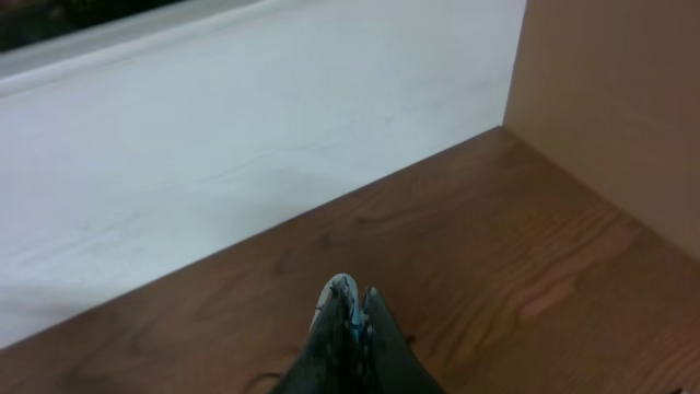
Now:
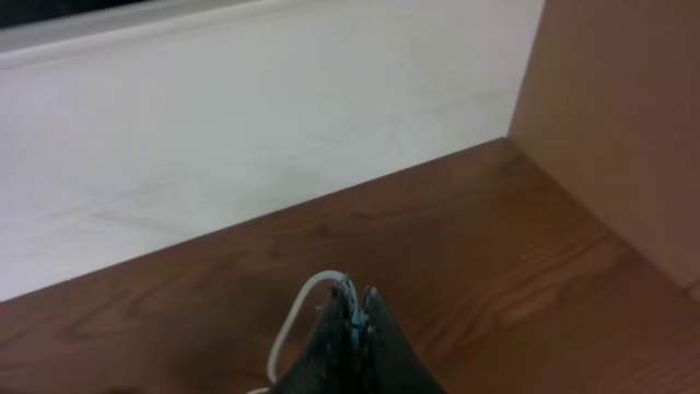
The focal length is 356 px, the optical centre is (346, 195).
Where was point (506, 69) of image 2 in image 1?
[497, 57]
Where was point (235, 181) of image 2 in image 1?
[231, 199]
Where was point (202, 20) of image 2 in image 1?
[181, 35]
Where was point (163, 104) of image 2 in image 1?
[148, 127]
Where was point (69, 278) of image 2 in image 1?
[67, 317]
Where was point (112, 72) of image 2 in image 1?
[90, 99]
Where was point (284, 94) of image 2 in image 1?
[274, 105]
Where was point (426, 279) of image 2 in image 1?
[438, 281]
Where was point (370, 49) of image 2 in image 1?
[358, 50]
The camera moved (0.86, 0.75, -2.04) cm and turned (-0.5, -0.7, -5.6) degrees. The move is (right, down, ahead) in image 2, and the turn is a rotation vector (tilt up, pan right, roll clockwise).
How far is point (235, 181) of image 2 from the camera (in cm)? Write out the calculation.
Same point in image 1: (231, 199)
Lens distortion: small
Without the rotation = (231, 199) rotated by (0.5, 0.7, 5.6) degrees = (236, 185)
Parallax in y = 185 - 181 = 4 px, too small to triangulate
Estimated depth: about 60.8 cm
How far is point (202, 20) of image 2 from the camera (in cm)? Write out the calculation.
Same point in image 1: (181, 35)
Lens distortion: small
Without the rotation = (181, 35) rotated by (0.5, 0.7, 5.6) degrees = (202, 17)
Parallax in y = 17 - 20 = -3 px, too small to triangulate
Estimated depth: about 43.1 cm
